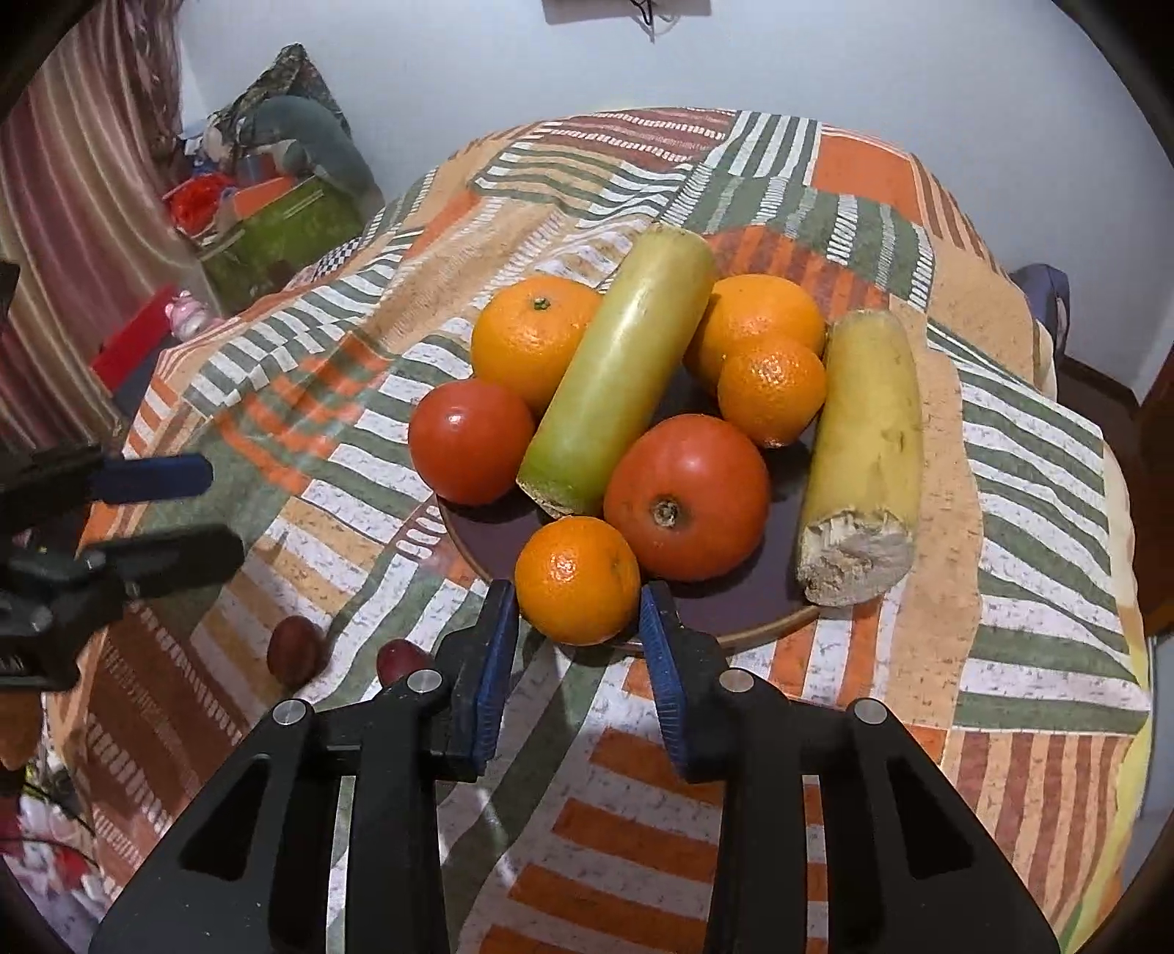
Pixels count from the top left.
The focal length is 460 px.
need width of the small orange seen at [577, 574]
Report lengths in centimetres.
Around 3.3 cm across.
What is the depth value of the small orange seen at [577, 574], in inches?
Looks like 4.3 in.
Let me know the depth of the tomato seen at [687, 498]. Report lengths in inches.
4.6 in, roughly.
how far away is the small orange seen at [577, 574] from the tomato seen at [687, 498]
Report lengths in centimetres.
3.5 cm or so.
